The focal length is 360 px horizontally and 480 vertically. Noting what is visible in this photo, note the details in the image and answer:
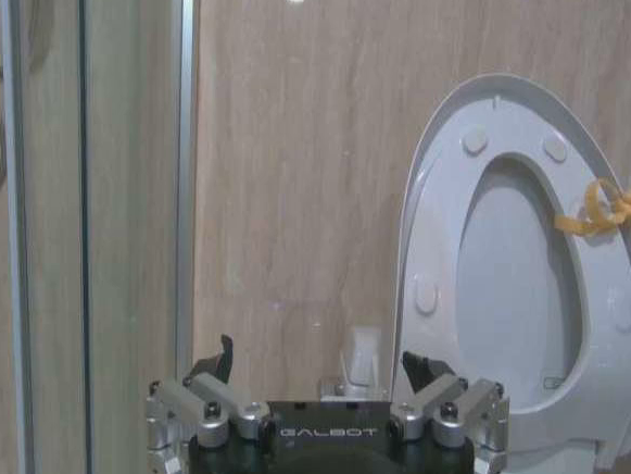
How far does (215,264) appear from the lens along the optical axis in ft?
2.551

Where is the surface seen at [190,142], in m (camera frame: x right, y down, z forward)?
(-0.262, -0.146, 0.731)

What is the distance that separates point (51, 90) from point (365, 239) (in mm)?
708

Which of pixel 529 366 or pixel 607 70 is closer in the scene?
pixel 529 366

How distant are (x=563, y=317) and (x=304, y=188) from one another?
1.635 ft

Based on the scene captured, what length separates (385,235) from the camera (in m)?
0.803

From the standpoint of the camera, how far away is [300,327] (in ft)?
2.618

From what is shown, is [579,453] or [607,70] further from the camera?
[607,70]

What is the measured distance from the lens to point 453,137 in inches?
21.39

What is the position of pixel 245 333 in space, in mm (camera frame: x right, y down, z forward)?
(-160, 163, 789)

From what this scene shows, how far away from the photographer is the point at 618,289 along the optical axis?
1.620 ft

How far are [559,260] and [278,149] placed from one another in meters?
0.535

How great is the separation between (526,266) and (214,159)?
60.9 cm

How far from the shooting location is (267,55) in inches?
30.10

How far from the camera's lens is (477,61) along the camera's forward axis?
0.795 m

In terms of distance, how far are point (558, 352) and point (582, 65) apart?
54.9 cm

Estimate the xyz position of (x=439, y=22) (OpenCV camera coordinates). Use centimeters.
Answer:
(26.6, -34.9, 78.5)

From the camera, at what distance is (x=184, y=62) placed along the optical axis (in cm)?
72.4

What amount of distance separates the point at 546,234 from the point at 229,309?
0.608 metres

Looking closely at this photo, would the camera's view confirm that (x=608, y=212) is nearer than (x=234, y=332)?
Yes

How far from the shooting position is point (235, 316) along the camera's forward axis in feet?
2.578
